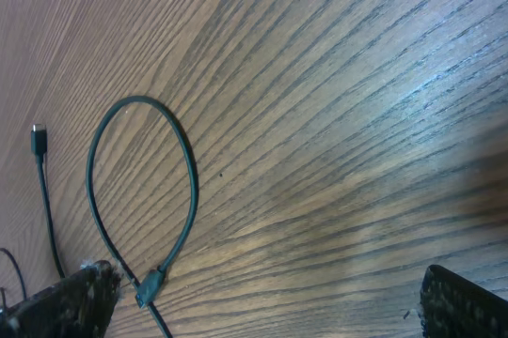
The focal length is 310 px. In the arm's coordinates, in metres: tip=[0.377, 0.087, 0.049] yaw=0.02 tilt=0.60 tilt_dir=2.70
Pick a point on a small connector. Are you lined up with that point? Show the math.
Small connector: at (38, 132)
Spot straight below the gripper: (340, 223)
Error right in the picture ≈ -0.318 m
Error up in the picture ≈ 0.032 m
Picture right, in the arm's axes = (cos(yaw), sin(yaw)) = (cos(0.02), sin(0.02)) = (1.000, 0.020)
Picture up, in the arm's axes = (-sin(yaw), cos(yaw)) = (-0.020, 1.000)
Move = error right * picture right + error up * picture up = -0.318 * (1.000, 0.020) + 0.032 * (-0.020, 1.000) = (-0.319, 0.026) m
Target = tip + move = (0.377, 0.087) + (-0.319, 0.026) = (0.058, 0.113) m
Distance to move = sqrt((-0.319)^2 + 0.026^2) = 0.320 m
Lined up (within 0.02 m)? 0.320 >= 0.02, so no
